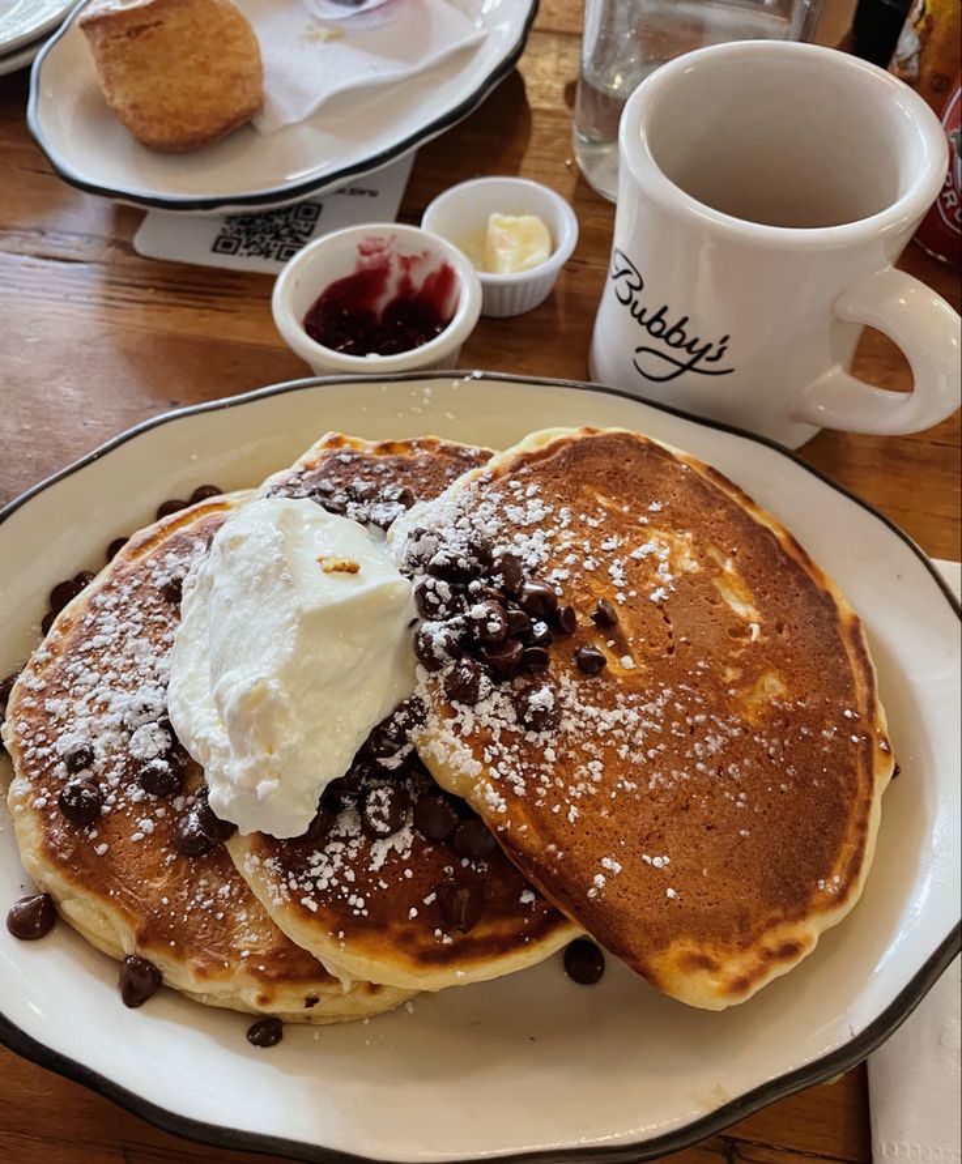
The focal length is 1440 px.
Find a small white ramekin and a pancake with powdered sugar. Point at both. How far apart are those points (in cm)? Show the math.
Small white ramekin: pixel (344, 264), depth: about 43.6 cm
Pancake with powdered sugar: pixel (650, 704), depth: about 34.3 cm
Gap across the image: about 15.0 cm
Depth gap = 43.6 - 34.3 = 9.3 cm
Distance = sqrt(gap across the image^2 + depth gap^2) = sqrt(15.0^2 + 9.3^2) = 17.6 cm
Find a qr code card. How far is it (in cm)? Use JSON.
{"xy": [272, 225], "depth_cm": 48.7}
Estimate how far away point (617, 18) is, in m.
0.454
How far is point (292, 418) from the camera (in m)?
0.404
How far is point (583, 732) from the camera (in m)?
0.338
